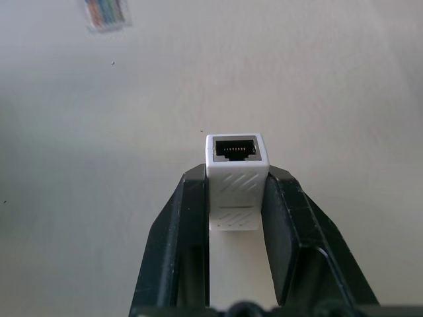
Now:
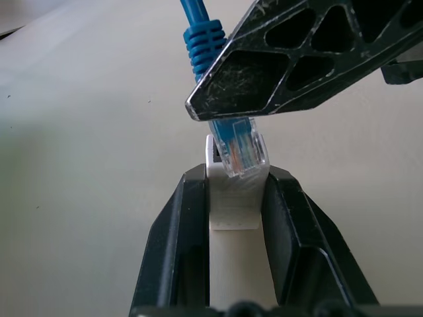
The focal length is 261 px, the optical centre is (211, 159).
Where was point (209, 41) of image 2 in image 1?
moved
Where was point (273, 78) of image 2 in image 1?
moved
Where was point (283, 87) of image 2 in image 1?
moved
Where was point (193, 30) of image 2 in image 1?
moved
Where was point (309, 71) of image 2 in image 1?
moved
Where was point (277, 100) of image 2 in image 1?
moved
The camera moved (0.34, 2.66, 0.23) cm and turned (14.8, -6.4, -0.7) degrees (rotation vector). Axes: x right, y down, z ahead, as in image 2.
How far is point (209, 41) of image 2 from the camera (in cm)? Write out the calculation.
Match in image 1: it moved, so can't triangulate
Depth ≈ 6.6 cm
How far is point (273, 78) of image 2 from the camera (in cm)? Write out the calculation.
Match in image 1: it moved, so can't triangulate
Depth ≈ 6.0 cm
